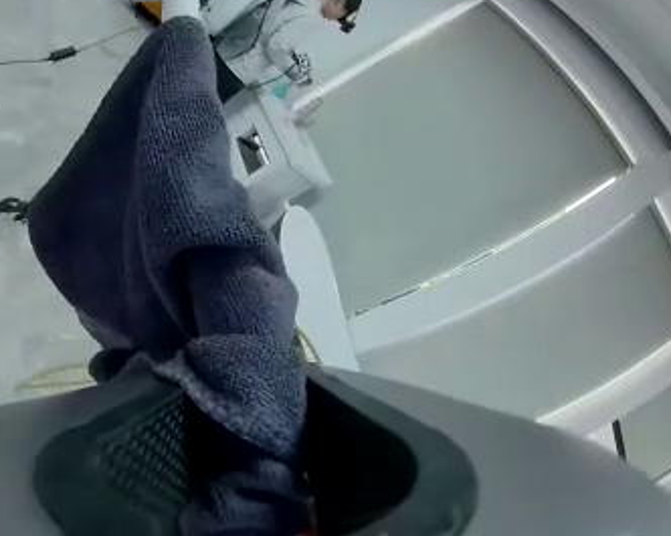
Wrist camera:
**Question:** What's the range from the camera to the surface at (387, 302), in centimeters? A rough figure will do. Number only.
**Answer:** 188

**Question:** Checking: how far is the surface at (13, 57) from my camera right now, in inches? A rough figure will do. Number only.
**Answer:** 27

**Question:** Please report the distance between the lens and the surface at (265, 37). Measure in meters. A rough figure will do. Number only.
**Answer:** 1.12

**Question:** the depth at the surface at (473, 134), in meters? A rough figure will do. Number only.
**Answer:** 1.73

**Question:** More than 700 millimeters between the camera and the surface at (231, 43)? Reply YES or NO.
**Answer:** YES.

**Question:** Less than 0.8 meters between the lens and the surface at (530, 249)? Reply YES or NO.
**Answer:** NO.

